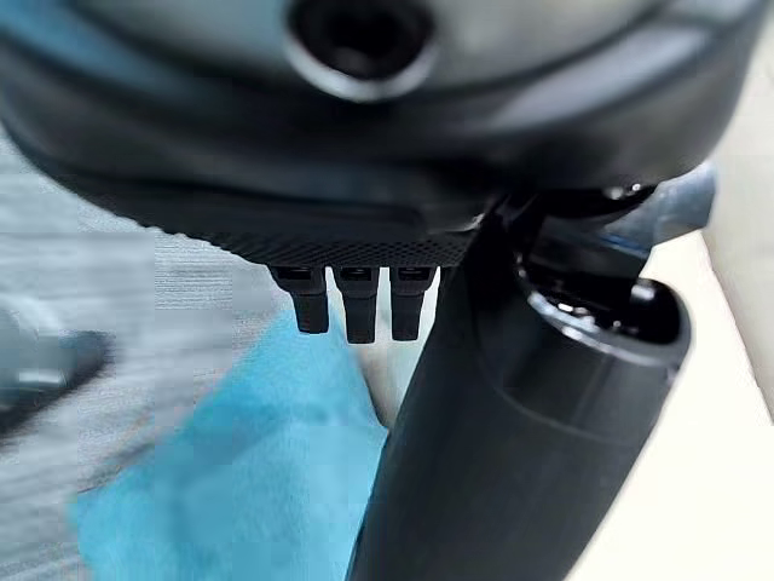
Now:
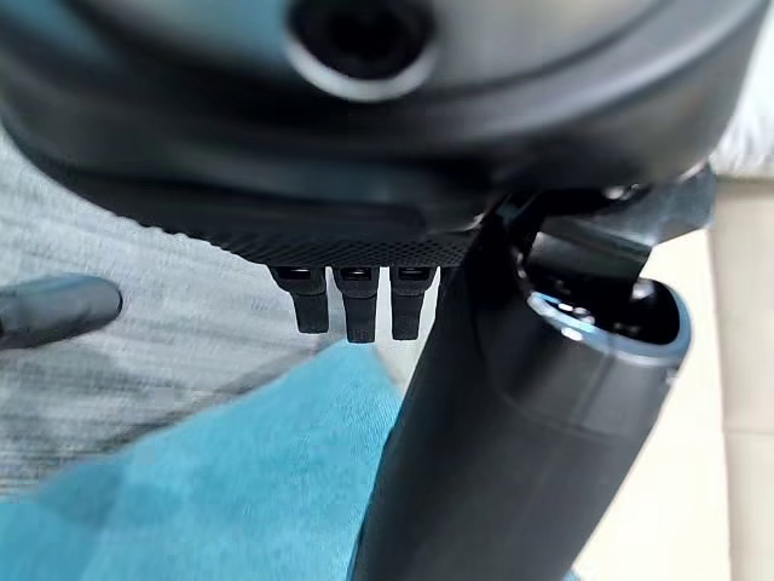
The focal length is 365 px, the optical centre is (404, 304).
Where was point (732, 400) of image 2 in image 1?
[709, 241]
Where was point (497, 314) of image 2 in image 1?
on the gripper
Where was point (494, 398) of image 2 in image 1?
on the gripper
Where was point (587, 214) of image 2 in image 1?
on the gripper
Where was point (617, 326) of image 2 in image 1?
on the gripper
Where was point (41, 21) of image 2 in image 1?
on the gripper
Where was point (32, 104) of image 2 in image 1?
on the gripper
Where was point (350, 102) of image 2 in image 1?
on the gripper
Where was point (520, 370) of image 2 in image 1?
on the gripper
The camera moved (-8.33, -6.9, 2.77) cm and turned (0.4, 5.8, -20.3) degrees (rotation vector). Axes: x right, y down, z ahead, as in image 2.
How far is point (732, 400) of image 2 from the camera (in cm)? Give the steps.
Match in image 1: (709, 241)
Lens distortion: small
Without the rotation = (709, 241) rotated by (-0.4, -5.8, 20.3) degrees = (654, 343)
Shift in x = 654 − 732 = -78 px
Pixels from centre = 654 − 404 = 250 px
Depth = (focal length × move right − pixels from centre × move ahead) ÷ shift = (365 × (-8.33) − 250 × 2.77) ÷ (-78) = (-3040.45 − 692.5) ÷ (-78) = -3732.95 ÷ (-78) = 47.9 cm
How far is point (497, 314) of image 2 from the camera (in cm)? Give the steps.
Match in image 1: it moves with the camera, so can't triangulate
Estimated depth ≈ 5.5 cm
